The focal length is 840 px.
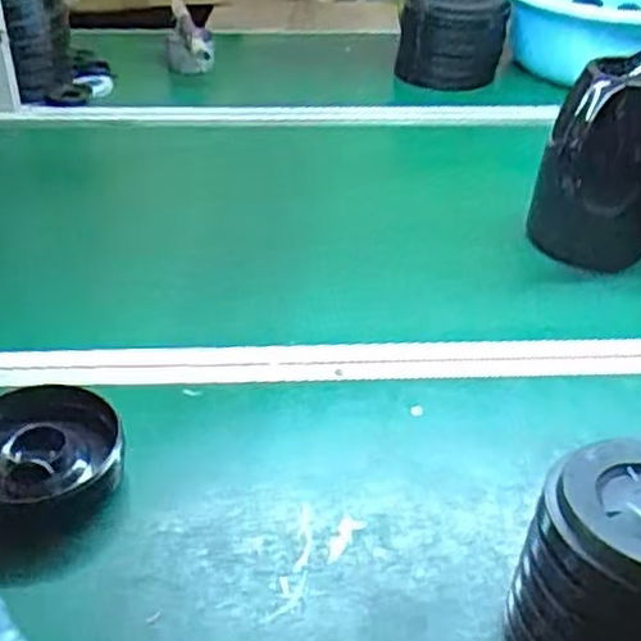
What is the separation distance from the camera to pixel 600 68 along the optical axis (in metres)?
0.88

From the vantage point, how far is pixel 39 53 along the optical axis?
114.5 centimetres

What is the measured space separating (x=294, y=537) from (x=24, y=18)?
791 millimetres

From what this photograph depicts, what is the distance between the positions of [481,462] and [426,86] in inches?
33.31

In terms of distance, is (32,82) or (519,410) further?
(32,82)

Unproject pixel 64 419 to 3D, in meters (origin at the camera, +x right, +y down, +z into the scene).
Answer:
(-0.196, 0.076, 0.642)

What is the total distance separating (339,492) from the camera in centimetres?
64.8

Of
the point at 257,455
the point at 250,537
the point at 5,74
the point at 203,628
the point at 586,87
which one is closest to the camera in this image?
the point at 203,628

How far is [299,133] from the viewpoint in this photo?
1117mm

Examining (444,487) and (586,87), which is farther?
(586,87)

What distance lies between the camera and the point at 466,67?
134.0cm

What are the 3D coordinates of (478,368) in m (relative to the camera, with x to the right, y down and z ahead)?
(0.145, 0.044, 0.774)

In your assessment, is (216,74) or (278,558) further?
(216,74)

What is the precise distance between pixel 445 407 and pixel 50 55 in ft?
2.50

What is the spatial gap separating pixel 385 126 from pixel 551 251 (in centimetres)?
31.4

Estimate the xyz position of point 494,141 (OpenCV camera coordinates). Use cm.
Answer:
(23.2, -23.9, 113.2)

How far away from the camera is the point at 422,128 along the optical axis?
45.54 inches

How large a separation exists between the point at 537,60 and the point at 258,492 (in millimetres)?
1024

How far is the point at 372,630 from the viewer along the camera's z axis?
1.830 ft

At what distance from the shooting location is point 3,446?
2.033ft

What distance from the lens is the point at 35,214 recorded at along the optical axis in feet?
3.94

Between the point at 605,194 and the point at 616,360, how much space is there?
210 millimetres

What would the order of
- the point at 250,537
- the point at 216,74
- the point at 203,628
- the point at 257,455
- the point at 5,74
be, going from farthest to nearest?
1. the point at 216,74
2. the point at 5,74
3. the point at 257,455
4. the point at 250,537
5. the point at 203,628
